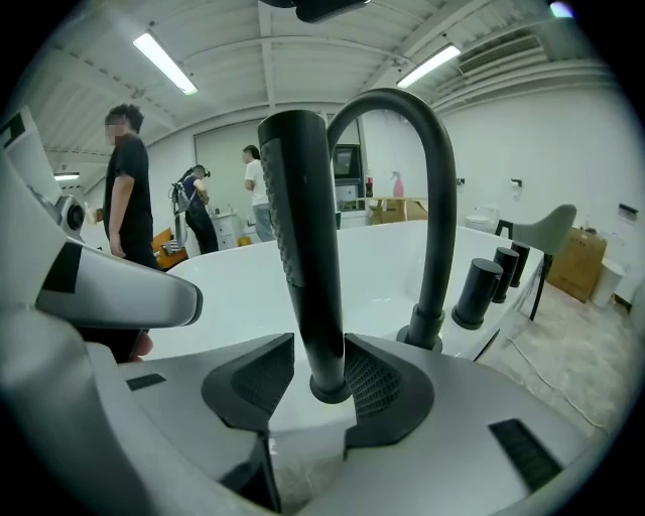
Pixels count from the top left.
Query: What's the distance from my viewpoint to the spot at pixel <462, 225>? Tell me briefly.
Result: The spot at pixel <462, 225> sits 228cm from the camera.
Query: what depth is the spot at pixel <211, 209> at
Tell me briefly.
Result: From the lens, the spot at pixel <211, 209> is about 234cm away.
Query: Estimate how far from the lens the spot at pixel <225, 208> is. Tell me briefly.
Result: Seen from the camera, the spot at pixel <225, 208> lies at a depth of 251cm.
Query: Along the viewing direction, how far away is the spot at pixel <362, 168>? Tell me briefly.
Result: From the lens, the spot at pixel <362, 168> is about 285cm away.
